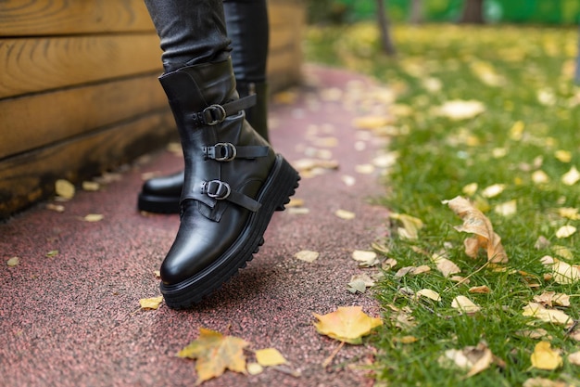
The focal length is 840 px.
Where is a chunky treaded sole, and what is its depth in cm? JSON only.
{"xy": [242, 244], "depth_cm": 103.1}
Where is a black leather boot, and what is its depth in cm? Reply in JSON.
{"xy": [219, 183], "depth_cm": 103.4}
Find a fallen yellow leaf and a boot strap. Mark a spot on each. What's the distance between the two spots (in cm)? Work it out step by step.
Fallen yellow leaf: pixel (215, 354), depth ≈ 90.9 cm
Boot strap: pixel (233, 151), depth ≈ 105.4 cm
Difference across the image ≈ 22.7 cm
Depth difference = 105.4 − 90.9 = 14.5 cm
Straight-line distance = √(difference across the image² + depth difference²) = √(22.7² + 14.5²) = 26.9 cm
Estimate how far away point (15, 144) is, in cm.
125.5
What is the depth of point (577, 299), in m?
1.010
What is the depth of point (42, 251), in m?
1.147
